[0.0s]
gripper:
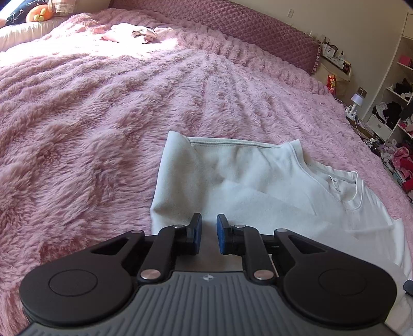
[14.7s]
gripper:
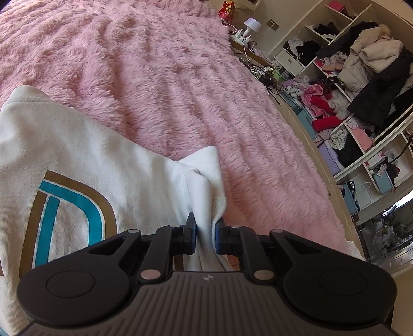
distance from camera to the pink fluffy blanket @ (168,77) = 32.1 centimeters
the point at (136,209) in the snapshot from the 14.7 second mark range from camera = 12.3 centimeters
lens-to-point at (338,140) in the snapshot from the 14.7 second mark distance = 150.6 centimeters
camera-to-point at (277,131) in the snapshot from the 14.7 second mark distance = 46.2 centimeters
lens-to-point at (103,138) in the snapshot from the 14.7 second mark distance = 13.4 centimeters
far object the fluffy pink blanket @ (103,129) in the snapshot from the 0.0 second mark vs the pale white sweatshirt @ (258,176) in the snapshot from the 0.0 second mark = the pale white sweatshirt
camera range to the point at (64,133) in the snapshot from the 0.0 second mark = 15.1 centimeters
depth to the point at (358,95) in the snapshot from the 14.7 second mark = 123.6 centimeters
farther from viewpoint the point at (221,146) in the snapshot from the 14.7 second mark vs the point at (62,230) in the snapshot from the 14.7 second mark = the point at (221,146) in the snapshot from the 14.7 second mark
